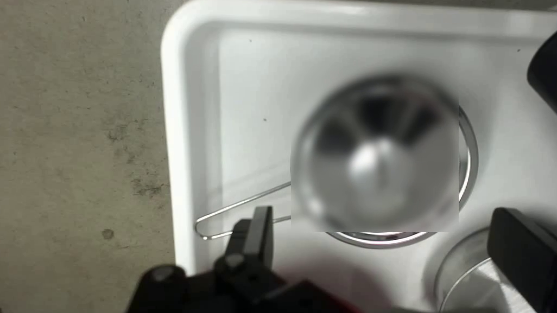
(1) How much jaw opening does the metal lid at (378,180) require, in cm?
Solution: Approximately 9.0 cm.
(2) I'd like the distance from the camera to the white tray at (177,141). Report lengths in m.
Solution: Approximately 0.224 m.
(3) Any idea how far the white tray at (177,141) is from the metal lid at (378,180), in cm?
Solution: Approximately 11.4 cm.
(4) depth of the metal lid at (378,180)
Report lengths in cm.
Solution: Approximately 22.2 cm.
